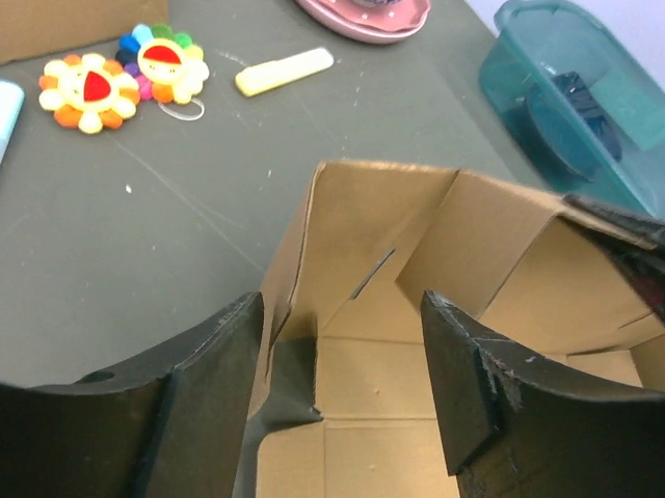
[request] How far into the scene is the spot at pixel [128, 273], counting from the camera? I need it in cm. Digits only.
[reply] 28
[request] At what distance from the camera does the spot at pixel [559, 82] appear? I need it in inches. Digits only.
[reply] 23
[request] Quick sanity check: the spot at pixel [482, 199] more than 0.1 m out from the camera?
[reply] Yes
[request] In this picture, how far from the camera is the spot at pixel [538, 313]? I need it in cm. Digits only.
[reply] 29
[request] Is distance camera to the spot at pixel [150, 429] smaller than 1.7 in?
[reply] No
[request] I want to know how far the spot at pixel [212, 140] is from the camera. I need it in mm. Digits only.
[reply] 349
